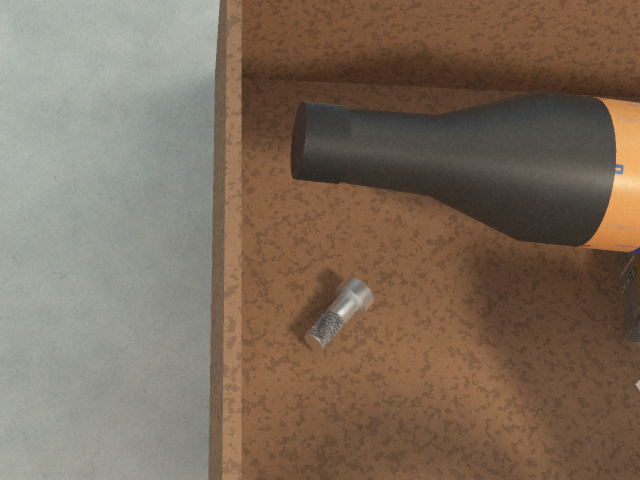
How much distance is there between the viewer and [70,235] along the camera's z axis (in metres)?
0.510

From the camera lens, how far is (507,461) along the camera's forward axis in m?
0.475

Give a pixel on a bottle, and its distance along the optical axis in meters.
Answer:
(493, 162), 0.443 meters

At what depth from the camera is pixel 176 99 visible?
1.825ft

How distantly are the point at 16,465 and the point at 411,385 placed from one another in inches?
6.29

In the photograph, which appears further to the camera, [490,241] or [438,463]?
[490,241]

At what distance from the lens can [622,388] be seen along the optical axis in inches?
19.63

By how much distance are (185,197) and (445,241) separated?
117mm

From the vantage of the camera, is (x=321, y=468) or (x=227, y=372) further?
(x=321, y=468)

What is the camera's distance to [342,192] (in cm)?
53.5

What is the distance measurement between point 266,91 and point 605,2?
0.526 ft

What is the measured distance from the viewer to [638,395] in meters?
0.498

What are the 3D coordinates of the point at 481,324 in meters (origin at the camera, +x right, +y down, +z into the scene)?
(0.069, 0.036, 0.507)

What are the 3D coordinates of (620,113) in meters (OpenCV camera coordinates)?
(0.115, -0.049, 0.455)

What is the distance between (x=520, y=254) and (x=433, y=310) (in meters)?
0.052

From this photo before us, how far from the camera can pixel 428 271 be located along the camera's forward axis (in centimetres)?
51.8

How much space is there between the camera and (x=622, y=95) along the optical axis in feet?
1.920

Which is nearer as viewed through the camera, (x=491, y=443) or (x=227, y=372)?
(x=227, y=372)
